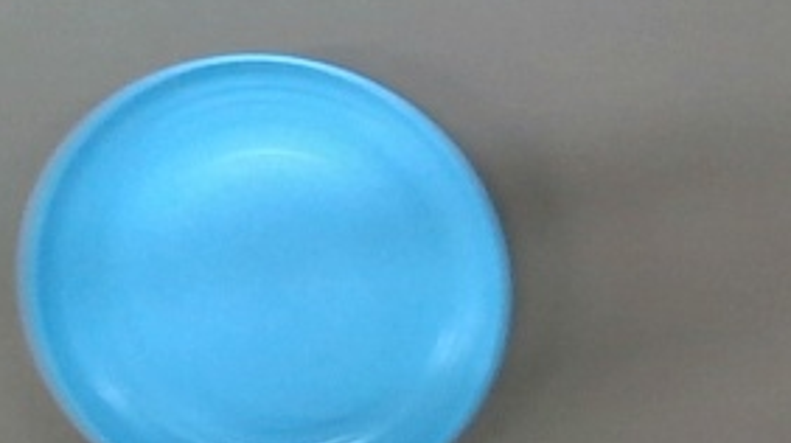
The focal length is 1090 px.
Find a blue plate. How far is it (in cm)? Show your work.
Pixel: (265, 267)
Edge pixels: (21, 285), (509, 285)
Size in the image = 509 - 21 = 488 px
Actual size ~ 19.9 cm
Distance from the camera = focal length * actual size / size in the image = 1090 * 19.9 / 488 = 44.4 cm
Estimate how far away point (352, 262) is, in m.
0.469
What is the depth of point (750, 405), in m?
0.511
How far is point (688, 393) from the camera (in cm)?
50.7
